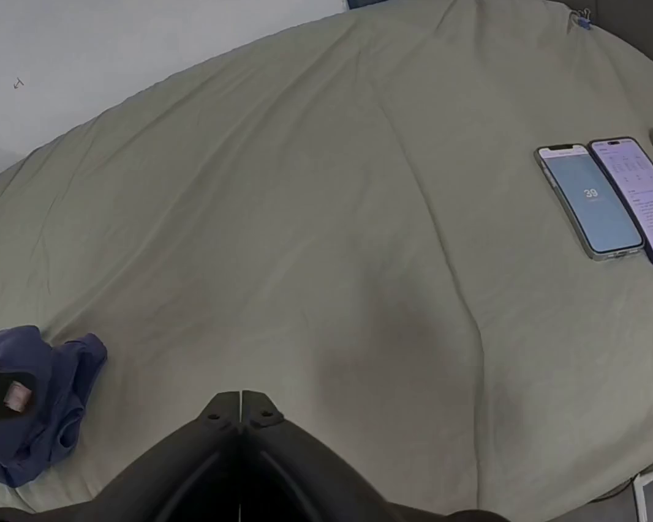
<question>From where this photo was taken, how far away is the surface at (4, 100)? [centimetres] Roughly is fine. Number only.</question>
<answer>83</answer>
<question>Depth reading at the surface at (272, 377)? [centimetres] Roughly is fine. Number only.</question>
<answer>26</answer>
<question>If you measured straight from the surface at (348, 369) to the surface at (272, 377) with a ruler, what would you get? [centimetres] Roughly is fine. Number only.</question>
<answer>6</answer>
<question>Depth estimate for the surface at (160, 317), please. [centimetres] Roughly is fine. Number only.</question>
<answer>31</answer>
